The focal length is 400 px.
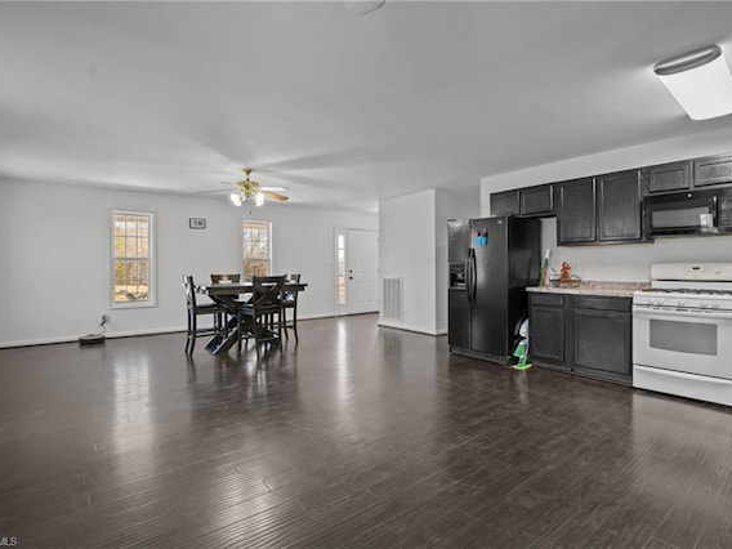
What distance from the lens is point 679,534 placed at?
5.57 ft

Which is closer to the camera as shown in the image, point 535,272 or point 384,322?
point 535,272

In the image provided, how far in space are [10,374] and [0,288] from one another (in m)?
2.20

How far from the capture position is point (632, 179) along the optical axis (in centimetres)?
396

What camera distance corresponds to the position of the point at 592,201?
427cm

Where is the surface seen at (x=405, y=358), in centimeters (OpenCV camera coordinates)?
(50, 106, 505)

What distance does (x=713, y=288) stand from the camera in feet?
11.6

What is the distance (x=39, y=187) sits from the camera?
6.21 m

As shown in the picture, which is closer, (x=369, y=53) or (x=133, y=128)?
(x=369, y=53)

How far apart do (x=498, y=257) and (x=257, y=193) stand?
123 inches

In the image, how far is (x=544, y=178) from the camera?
16.5 ft

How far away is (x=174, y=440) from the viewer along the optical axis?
2.75 m

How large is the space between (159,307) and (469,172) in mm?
5737

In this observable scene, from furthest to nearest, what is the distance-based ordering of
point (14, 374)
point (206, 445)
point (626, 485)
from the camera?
point (14, 374), point (206, 445), point (626, 485)

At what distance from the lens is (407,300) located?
23.9 feet

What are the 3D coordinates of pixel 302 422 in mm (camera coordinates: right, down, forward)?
(-475, 1108, 3026)

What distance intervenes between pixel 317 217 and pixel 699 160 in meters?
6.86

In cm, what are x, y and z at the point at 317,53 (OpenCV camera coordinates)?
(-29, -135, 246)

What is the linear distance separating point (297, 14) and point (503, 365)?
4078 millimetres

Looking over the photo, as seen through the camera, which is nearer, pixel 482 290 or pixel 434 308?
pixel 482 290

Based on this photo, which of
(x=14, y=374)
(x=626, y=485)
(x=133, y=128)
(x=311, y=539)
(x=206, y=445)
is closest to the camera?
(x=311, y=539)

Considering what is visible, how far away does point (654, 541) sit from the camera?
5.42 ft

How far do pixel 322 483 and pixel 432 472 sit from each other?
0.61 m
